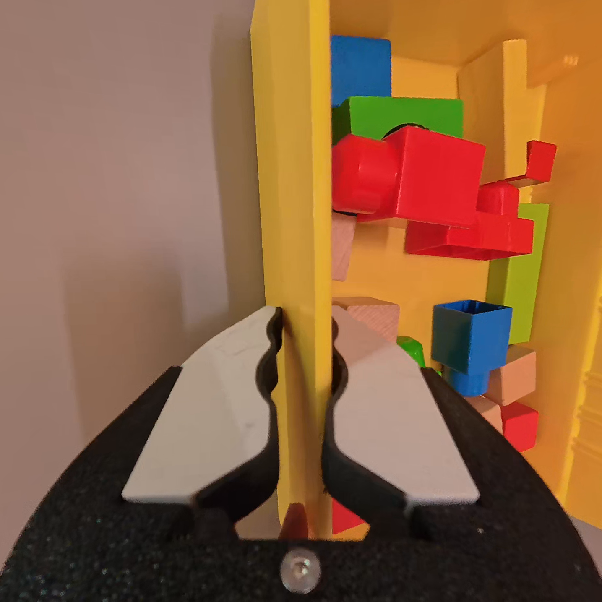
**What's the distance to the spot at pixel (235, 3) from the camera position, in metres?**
0.165

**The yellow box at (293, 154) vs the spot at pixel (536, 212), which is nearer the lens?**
yellow box at (293, 154)

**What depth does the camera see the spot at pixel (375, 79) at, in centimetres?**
16.9

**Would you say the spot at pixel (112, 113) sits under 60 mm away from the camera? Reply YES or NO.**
NO

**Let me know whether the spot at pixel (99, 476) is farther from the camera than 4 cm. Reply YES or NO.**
YES

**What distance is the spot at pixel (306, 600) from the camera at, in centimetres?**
4.2

